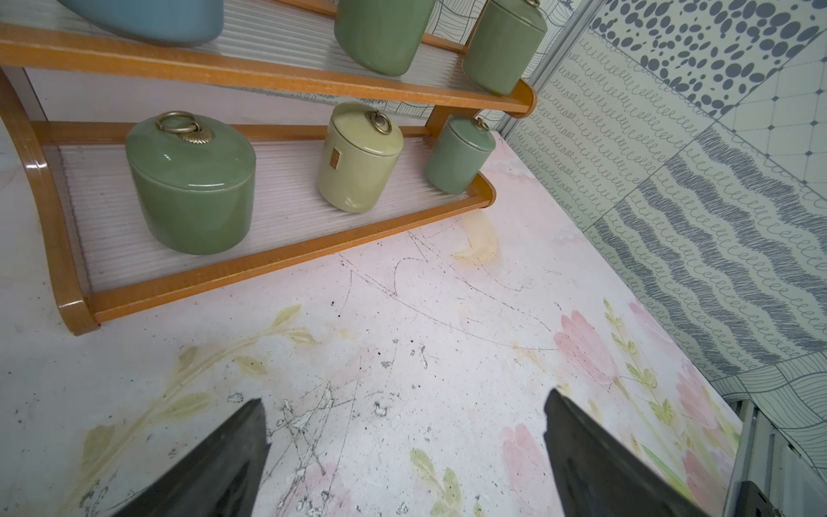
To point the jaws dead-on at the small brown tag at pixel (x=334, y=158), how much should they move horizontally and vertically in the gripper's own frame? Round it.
Left 8cm, up 3cm
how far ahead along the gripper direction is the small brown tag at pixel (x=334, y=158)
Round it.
24cm
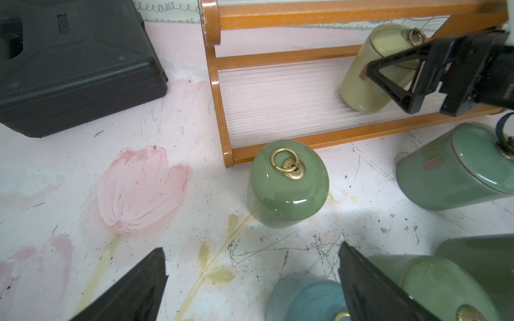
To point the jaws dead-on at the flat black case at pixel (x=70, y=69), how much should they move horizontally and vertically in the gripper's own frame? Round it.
Left 22cm, up 8cm
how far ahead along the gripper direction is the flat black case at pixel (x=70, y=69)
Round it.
18cm
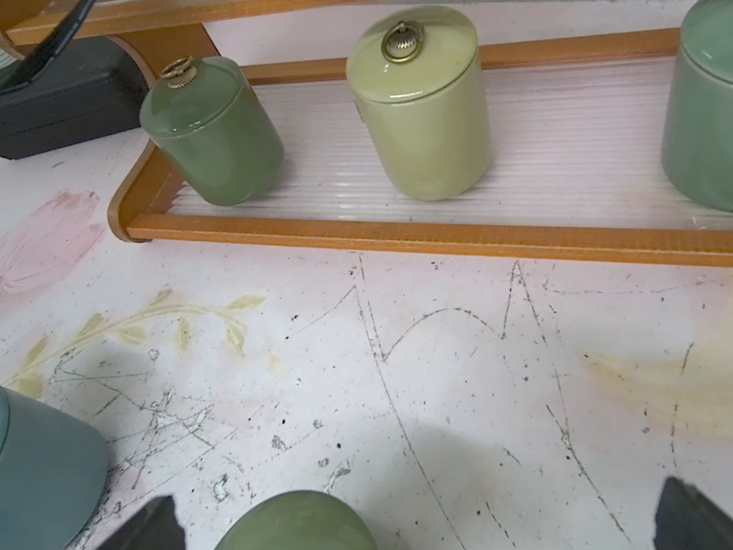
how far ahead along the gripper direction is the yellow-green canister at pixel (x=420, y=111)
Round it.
21cm
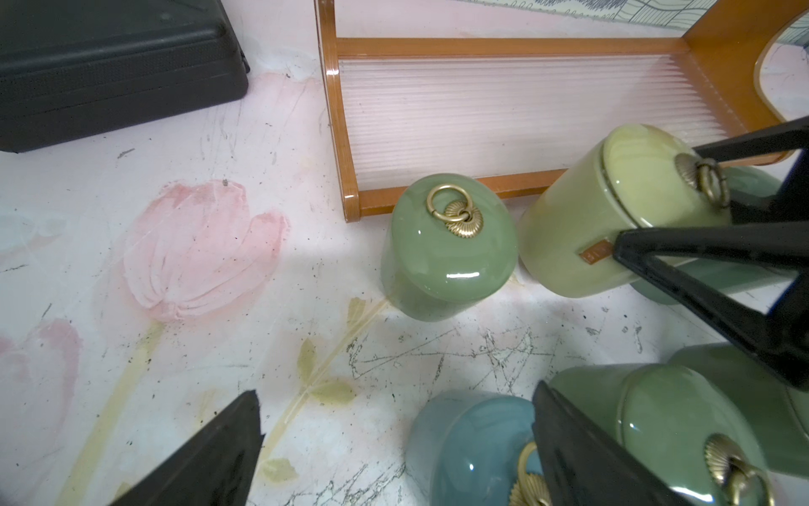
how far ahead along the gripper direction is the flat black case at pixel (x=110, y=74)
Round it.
17cm
